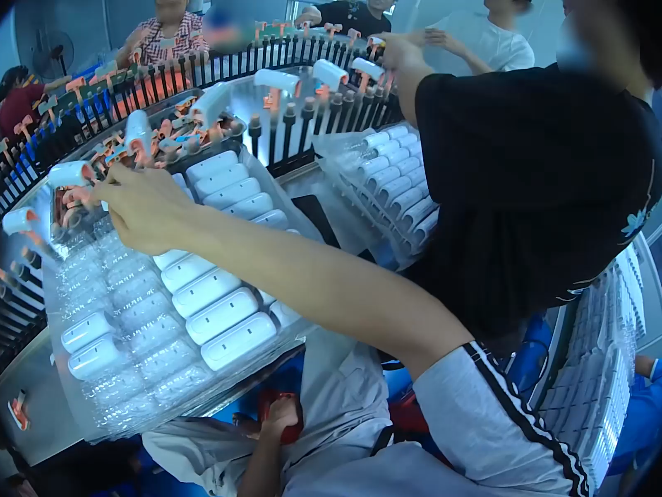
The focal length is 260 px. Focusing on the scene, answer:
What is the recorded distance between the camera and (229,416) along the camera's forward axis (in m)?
0.97

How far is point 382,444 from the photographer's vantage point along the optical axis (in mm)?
405

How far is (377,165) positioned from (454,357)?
1.296 ft

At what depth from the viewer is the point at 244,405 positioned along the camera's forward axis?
1.02m

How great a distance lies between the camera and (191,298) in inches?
8.63

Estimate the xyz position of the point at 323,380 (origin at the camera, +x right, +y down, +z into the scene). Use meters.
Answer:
(-0.014, 0.305, 0.533)

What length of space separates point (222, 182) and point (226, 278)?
13.1cm

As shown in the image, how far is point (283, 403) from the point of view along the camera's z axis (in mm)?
544

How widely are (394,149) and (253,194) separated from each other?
0.38m

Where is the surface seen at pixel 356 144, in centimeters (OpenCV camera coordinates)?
(5.6, -22.0, 51.0)

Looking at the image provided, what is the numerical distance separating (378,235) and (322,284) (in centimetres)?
33.7

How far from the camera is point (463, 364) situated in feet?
0.57

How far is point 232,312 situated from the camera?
0.22m

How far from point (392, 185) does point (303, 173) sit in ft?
0.68

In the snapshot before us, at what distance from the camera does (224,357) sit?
202 millimetres

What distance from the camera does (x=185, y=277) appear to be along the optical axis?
22.7cm

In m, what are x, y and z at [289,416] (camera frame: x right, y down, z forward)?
(-0.093, 0.400, 0.504)
